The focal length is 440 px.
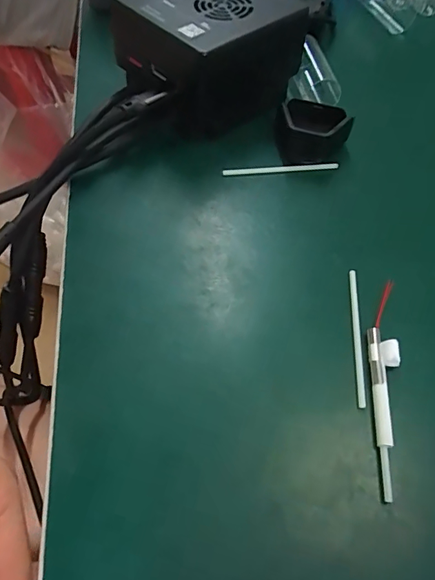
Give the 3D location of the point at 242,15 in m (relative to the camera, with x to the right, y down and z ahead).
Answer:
(0.012, -0.137, 0.218)

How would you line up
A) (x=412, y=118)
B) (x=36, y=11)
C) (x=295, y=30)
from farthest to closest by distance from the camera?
(x=36, y=11) > (x=412, y=118) > (x=295, y=30)

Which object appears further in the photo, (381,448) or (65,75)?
(65,75)

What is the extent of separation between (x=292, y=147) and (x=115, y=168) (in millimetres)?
95

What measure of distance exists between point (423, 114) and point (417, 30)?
106 millimetres

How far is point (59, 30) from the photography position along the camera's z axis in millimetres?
759

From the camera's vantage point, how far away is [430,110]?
0.411 m

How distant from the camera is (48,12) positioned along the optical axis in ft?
2.462

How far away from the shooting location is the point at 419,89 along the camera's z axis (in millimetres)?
389

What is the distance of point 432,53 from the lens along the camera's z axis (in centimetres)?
34.8

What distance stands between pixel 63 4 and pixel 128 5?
63.6 centimetres

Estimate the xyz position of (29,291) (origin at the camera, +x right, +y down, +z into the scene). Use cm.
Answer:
(-9.9, 0.1, 23.0)

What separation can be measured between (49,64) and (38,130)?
12.7 centimetres

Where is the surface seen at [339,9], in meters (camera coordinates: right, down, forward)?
(0.097, -0.222, 0.345)

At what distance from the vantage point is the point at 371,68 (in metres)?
0.363

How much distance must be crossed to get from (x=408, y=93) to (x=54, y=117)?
2.295 ft

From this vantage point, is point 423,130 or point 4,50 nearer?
point 423,130

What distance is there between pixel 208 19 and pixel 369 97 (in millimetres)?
240

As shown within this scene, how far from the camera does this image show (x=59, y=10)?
73.3cm

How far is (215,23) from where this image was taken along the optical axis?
0.681 feet

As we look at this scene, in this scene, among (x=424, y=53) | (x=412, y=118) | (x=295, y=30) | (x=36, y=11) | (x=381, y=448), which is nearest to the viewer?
(x=381, y=448)

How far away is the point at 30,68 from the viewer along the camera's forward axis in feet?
2.662

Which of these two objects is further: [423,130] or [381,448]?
[423,130]
